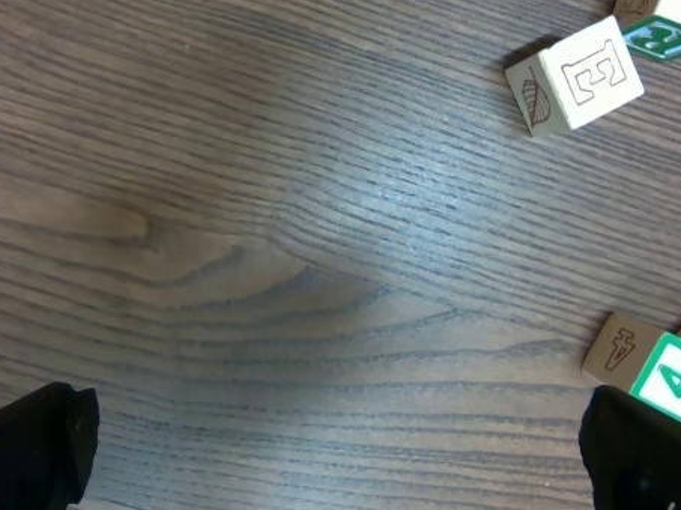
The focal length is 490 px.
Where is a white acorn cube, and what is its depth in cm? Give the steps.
Position in the image: (575, 81)
Opposite edges: (557, 44), (594, 119)
Span in the image = √((594 - 557)² + (119 - 44)²) = 84 px
Real span ≈ 3.0 cm
Distance = focal length × real span / span in the image = 490 × 3.0 / 84 = 17.5 cm
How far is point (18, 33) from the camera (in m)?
0.19
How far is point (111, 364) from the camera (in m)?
0.20
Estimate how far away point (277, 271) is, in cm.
20.1
